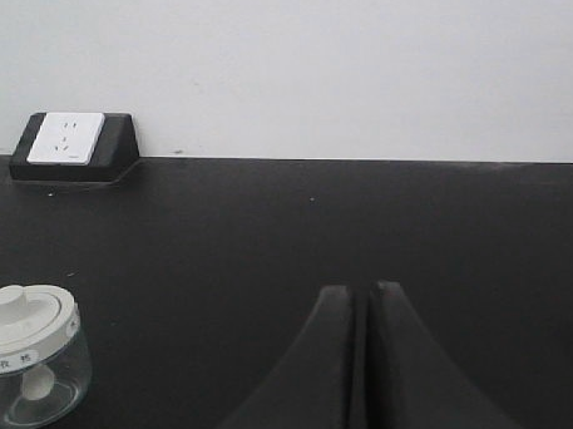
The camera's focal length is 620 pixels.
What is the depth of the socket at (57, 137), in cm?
88.0
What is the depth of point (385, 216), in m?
0.74
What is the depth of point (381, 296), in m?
0.11
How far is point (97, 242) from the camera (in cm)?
70.2
